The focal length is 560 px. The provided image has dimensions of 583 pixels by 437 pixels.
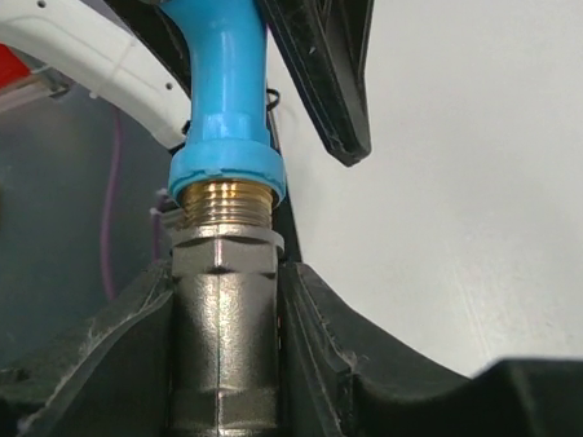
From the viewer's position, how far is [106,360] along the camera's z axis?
0.077m

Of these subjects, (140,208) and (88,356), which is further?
(140,208)

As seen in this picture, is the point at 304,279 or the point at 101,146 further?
the point at 101,146

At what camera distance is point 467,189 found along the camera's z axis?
55.4 centimetres

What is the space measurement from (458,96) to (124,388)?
587 millimetres

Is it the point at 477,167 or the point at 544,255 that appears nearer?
the point at 544,255

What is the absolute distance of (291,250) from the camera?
0.576 metres

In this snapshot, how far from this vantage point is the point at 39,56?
0.429m

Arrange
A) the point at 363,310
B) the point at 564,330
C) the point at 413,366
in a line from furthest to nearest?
the point at 363,310
the point at 564,330
the point at 413,366

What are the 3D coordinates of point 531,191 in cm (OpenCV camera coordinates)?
(22.1, -2.5, 53.5)

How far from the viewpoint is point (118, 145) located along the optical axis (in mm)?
701

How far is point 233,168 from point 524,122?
0.510 m

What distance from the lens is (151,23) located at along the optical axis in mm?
148

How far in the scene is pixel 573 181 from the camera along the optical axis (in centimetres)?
52.9

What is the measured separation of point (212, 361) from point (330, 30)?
9.9cm

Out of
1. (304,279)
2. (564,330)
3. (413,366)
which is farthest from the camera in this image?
(564,330)

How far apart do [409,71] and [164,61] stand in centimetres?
51.7

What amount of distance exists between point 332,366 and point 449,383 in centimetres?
1.5

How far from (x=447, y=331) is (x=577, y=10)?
36.7cm

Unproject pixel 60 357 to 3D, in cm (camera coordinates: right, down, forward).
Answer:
(-3.3, 2.0, 7.7)

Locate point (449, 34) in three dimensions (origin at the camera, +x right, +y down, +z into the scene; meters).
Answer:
(0.175, -0.207, 0.634)

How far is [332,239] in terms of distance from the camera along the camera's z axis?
0.572m

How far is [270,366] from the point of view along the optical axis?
0.113 metres
